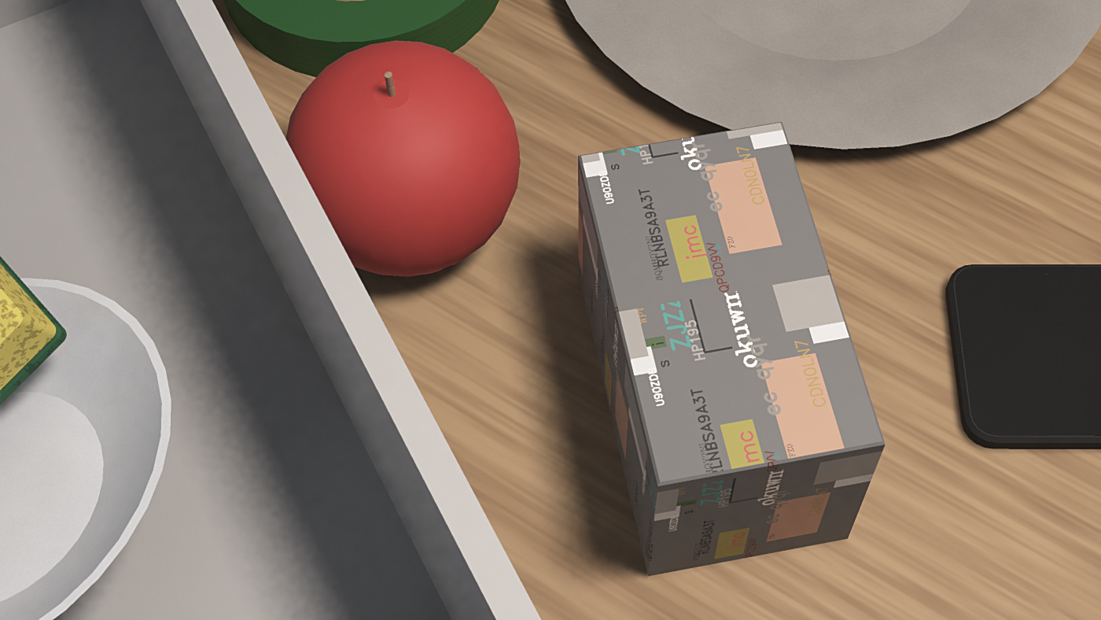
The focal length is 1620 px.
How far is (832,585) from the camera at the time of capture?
1.703 ft

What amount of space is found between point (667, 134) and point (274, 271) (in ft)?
0.51

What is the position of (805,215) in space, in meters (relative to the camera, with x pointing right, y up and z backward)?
(0.079, 0.029, -0.499)

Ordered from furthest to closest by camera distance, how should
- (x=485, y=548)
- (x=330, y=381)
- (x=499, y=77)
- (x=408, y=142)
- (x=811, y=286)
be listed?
(x=499, y=77), (x=330, y=381), (x=408, y=142), (x=811, y=286), (x=485, y=548)

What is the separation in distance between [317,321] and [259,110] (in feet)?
0.24

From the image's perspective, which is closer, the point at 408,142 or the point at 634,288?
the point at 634,288

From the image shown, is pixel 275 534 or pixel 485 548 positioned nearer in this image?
pixel 485 548

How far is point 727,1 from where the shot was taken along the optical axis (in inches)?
24.87

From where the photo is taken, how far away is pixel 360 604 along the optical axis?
51.5 centimetres

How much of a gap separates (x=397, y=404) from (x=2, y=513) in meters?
0.17

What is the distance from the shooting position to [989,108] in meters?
0.59

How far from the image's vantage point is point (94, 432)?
20.46 inches

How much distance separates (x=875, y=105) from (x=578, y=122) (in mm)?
110

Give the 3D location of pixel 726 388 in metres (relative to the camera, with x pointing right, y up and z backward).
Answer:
(0.051, -0.023, -0.470)

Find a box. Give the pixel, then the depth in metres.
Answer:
[722,348], 0.476 metres

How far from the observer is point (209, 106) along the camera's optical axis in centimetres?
54.0

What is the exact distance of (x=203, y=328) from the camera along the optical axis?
0.56 meters

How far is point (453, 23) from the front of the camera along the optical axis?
61.3cm
